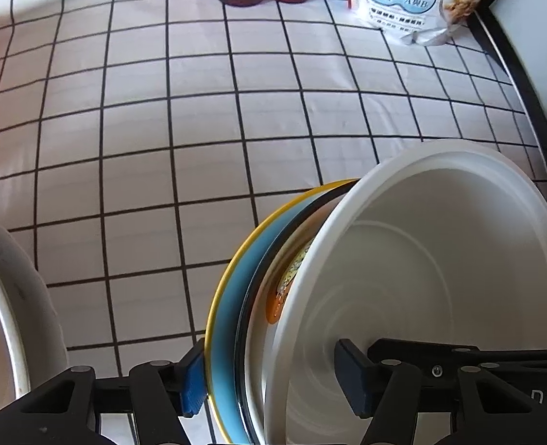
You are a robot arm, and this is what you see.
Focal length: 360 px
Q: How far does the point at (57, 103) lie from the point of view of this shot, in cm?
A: ~22.1cm
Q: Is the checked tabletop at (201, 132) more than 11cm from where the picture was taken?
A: yes
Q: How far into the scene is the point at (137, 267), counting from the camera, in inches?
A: ~8.1in
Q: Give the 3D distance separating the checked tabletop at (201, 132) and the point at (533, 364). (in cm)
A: ~22.5cm
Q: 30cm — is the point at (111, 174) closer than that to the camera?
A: yes
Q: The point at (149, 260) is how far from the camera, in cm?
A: ~20.9cm
